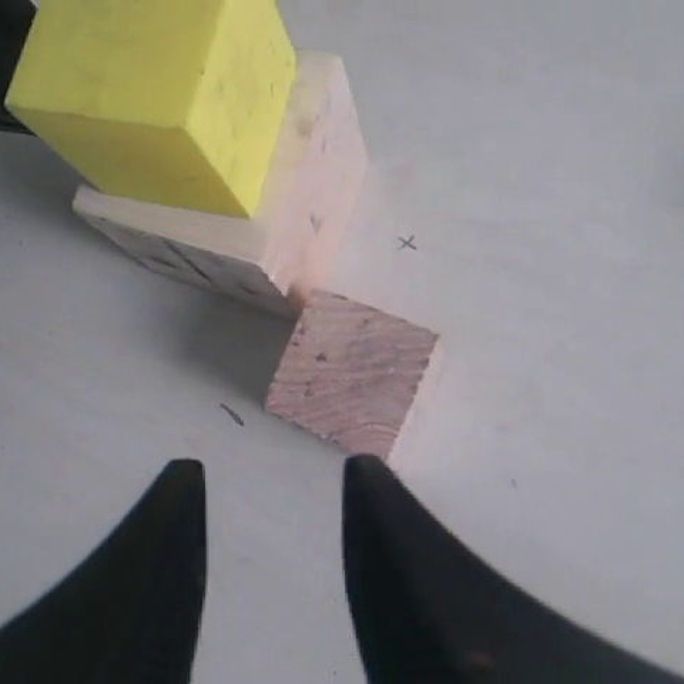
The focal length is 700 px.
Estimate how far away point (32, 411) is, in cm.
33.4
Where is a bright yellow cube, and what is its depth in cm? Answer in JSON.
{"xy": [158, 96], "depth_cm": 18.6}
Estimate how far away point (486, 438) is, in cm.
27.6
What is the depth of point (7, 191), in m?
0.37
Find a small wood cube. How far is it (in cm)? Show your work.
Position in the image: (355, 366)
Edge pixels: (326, 439), (383, 312)
Size in pixels = √((383 - 326)² + (439 - 312)²) = 139 px
True size ≈ 4.9 cm
Depth = focal length · true size / size in pixels = 700 · 4.9 / 139 = 24.7 cm
